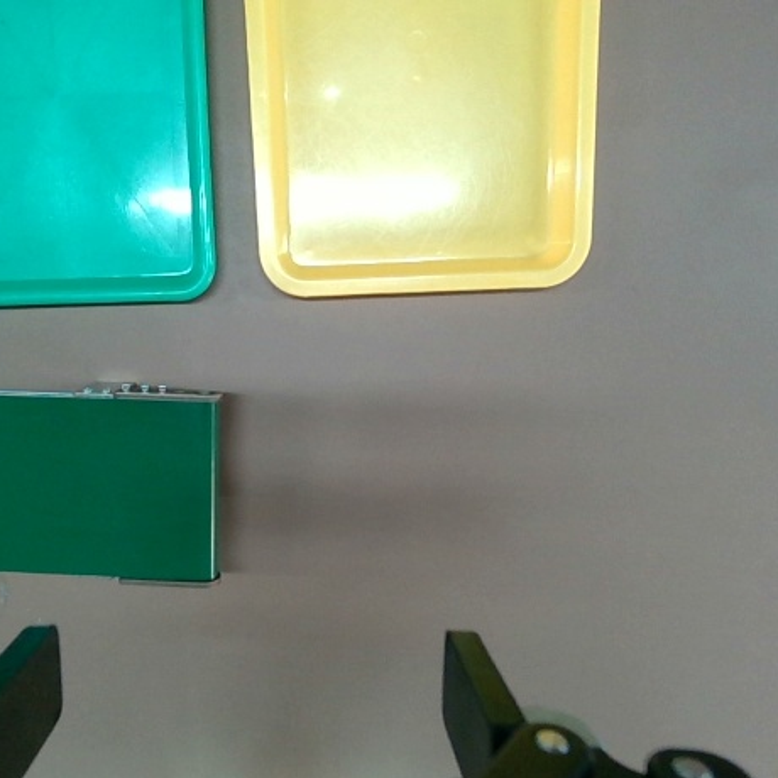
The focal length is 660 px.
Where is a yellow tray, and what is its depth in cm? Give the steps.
Pixel: (423, 127)
Edges: (254, 147), (592, 147)
Span in pixels = 592 - 254 = 338 px
Physical span ≈ 26.5 cm
Depth = focal length * physical span / span in pixels = 660 * 26.5 / 338 = 51.7 cm
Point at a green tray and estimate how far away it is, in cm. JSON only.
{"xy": [51, 117], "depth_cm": 53.8}
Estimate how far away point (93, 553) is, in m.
0.53
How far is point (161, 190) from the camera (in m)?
0.55
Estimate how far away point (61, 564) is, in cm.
53.3
